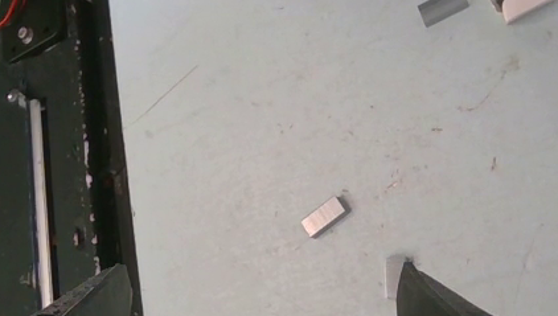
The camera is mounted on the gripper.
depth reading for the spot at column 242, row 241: 36.4 centimeters.
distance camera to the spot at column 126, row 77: 45.0 centimeters.
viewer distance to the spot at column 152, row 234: 39.8 centimeters.
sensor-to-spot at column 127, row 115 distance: 43.8 centimeters.
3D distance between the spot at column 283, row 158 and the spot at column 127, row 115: 14.2 centimeters.
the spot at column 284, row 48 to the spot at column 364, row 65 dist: 5.9 centimeters.
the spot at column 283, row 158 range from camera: 36.8 centimeters.
